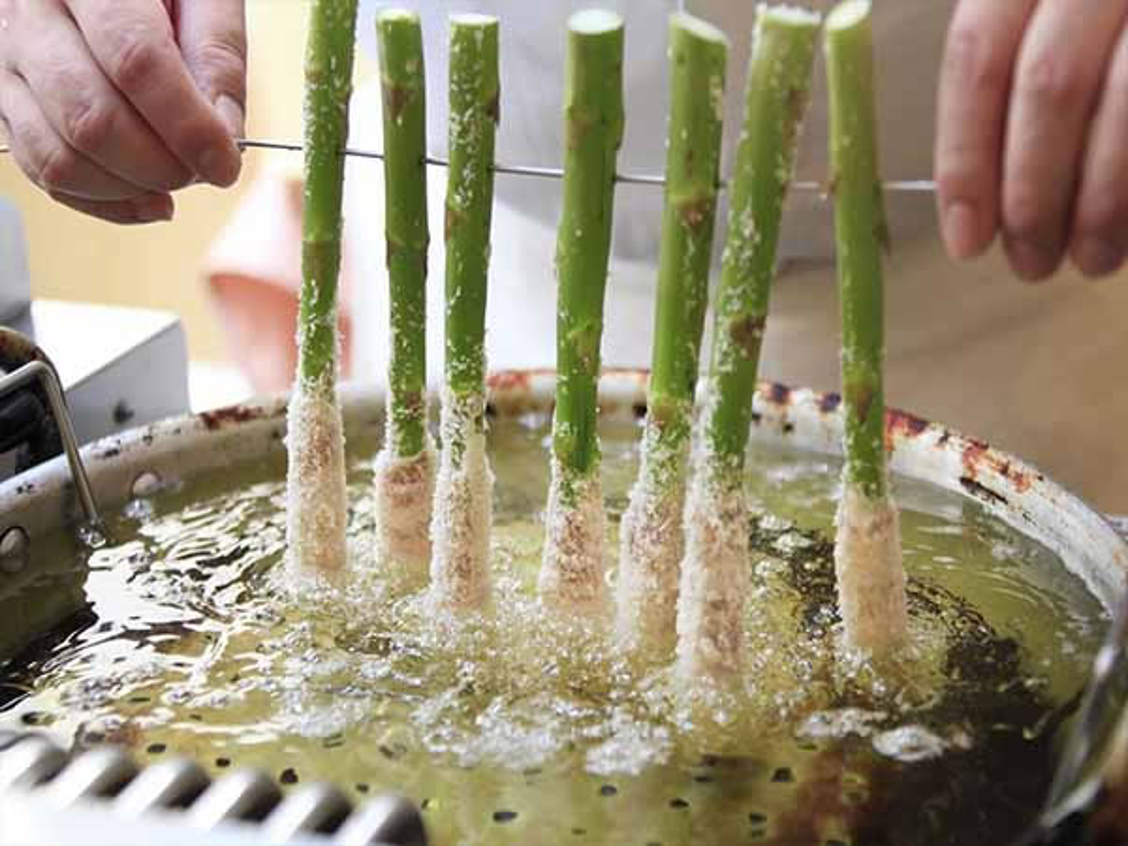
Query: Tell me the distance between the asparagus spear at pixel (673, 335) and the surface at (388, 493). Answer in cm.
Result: 10.1 cm
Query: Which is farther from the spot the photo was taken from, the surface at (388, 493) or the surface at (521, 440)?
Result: The surface at (521, 440)
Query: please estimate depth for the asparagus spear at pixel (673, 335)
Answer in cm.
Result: 52.5 cm
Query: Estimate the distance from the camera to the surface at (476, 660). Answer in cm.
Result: 54.1 cm
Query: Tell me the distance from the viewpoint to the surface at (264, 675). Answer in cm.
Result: 53.9 cm
